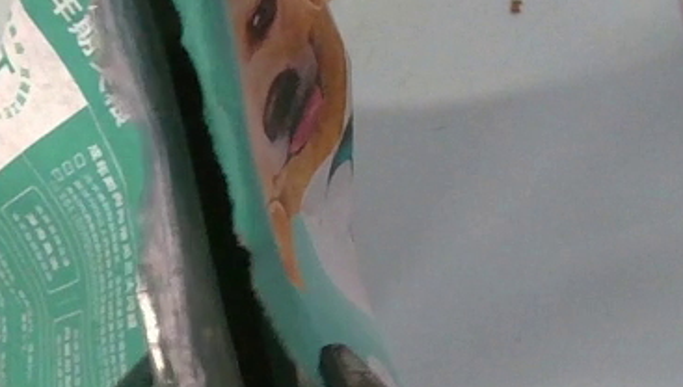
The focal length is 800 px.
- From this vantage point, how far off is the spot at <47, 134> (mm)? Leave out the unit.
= 208
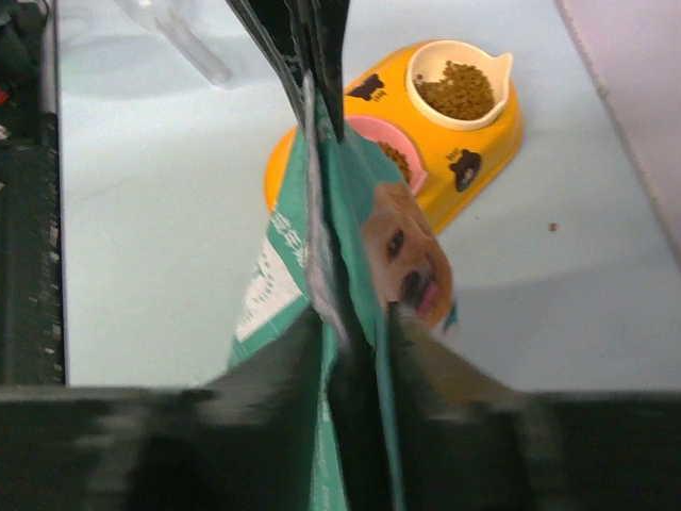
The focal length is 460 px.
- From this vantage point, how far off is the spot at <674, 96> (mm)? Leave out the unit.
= 559
